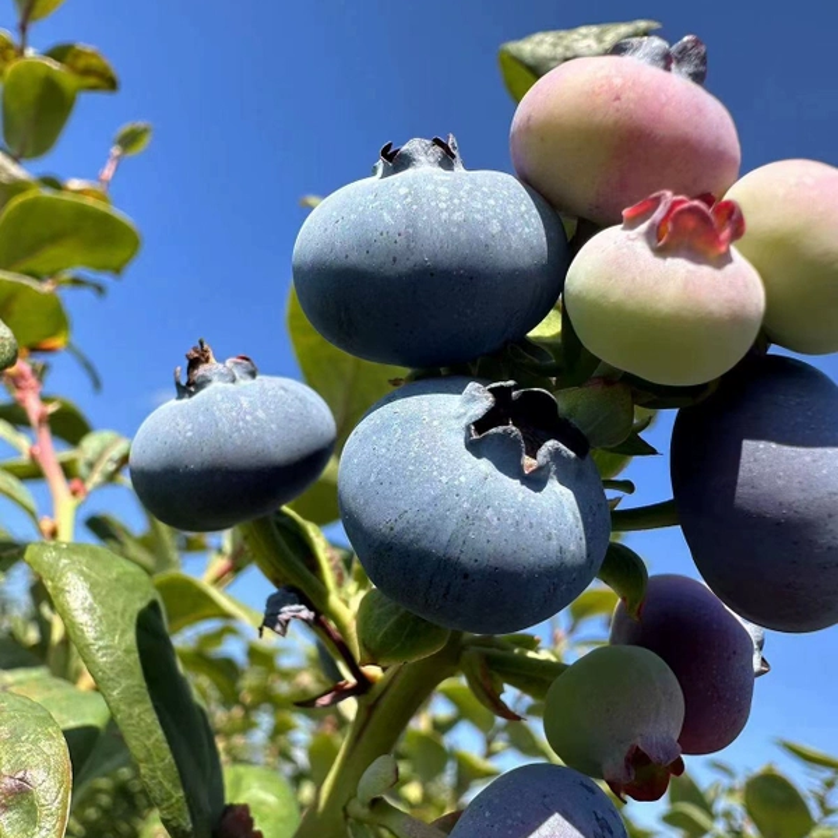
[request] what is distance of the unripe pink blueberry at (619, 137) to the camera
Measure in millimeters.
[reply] about 92 mm
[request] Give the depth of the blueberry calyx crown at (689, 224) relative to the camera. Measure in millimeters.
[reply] about 85 mm
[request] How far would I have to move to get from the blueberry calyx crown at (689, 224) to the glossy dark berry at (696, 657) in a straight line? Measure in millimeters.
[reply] about 39 mm
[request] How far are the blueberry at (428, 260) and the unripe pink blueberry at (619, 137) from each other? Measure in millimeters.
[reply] about 15 mm
